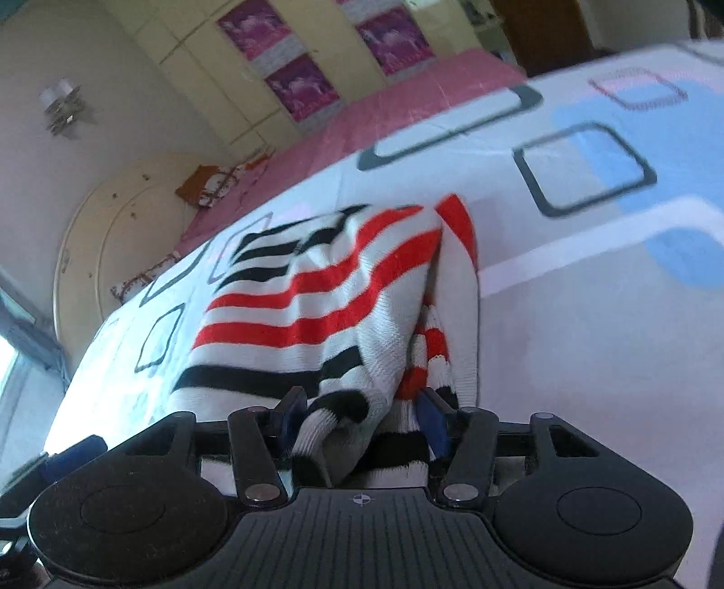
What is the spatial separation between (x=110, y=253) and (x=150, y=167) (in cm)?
64.9

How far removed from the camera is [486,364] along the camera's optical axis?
0.165 metres

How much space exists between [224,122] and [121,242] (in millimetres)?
1346

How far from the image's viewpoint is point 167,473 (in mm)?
53

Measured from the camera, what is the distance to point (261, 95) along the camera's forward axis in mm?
1967

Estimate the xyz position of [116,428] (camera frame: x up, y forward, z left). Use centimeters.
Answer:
(-17.5, 36.6, 34.5)

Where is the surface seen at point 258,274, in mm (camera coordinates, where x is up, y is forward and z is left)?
(26, 247, 73)

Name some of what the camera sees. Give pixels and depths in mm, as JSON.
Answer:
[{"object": "white sheet", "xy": [588, 317], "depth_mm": 140}]

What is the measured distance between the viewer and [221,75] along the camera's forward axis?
1.821 meters

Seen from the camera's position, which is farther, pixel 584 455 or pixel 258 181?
pixel 258 181

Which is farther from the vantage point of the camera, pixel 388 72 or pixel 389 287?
pixel 388 72

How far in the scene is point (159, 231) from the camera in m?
1.537

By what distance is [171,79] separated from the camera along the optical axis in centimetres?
177.5

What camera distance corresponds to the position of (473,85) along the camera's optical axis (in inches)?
38.12

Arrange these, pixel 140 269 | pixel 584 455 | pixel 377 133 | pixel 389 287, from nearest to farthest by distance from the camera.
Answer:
1. pixel 584 455
2. pixel 389 287
3. pixel 377 133
4. pixel 140 269

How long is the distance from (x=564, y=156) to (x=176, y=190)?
2033mm

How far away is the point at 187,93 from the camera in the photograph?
1882mm

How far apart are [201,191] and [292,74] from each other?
1050 millimetres
